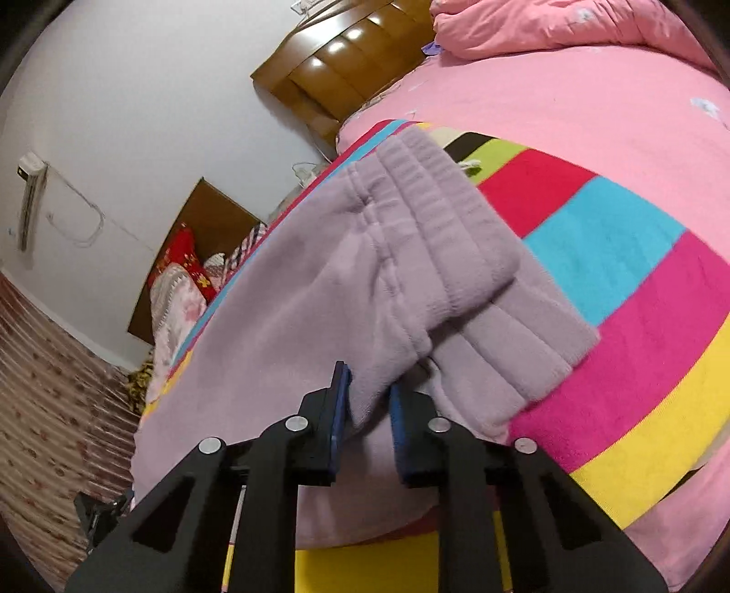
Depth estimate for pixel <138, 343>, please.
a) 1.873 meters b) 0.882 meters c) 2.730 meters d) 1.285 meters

a

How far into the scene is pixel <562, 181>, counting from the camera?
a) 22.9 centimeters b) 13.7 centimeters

b

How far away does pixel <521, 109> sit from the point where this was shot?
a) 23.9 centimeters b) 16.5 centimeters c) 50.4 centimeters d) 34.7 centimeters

d

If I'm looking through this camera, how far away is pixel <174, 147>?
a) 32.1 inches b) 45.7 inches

b

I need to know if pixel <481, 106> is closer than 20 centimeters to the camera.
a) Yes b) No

b

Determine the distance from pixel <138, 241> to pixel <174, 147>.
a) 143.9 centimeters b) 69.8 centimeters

b

